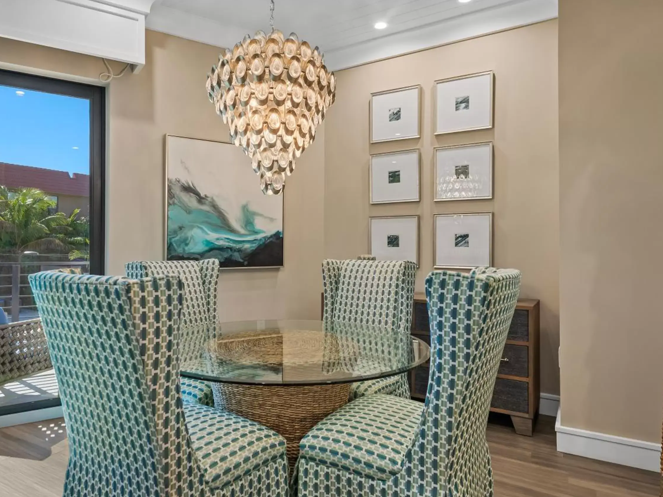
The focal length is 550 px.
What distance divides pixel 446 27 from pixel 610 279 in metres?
2.21

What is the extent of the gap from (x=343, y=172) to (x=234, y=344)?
104 inches

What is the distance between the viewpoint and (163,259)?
3934 mm

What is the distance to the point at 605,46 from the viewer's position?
3082 millimetres

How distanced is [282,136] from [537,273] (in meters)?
2.22

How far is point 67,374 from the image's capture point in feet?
5.65

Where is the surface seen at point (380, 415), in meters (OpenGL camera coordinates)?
(0.18, -0.63, -2.09)

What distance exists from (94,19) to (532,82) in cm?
292

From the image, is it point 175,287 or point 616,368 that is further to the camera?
point 616,368

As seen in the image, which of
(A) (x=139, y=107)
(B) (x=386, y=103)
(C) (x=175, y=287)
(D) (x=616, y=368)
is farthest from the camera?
(B) (x=386, y=103)

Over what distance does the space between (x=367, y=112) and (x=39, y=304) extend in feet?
11.2

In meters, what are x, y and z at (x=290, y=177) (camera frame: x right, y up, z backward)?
(-0.36, 0.61, -4.71)

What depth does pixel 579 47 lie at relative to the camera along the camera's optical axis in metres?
3.16

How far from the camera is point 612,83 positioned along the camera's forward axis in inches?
121

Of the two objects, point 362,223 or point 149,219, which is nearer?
point 149,219

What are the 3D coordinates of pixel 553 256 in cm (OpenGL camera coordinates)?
(147, -6, -380)

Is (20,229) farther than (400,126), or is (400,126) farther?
(400,126)

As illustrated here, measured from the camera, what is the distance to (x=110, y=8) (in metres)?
3.47

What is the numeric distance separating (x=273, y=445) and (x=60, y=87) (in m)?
2.95

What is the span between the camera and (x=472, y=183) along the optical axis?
13.4ft

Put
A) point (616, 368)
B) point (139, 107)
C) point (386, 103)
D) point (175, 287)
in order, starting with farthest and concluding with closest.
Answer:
point (386, 103)
point (139, 107)
point (616, 368)
point (175, 287)

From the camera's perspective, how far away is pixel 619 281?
3037mm

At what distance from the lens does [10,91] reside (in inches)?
134
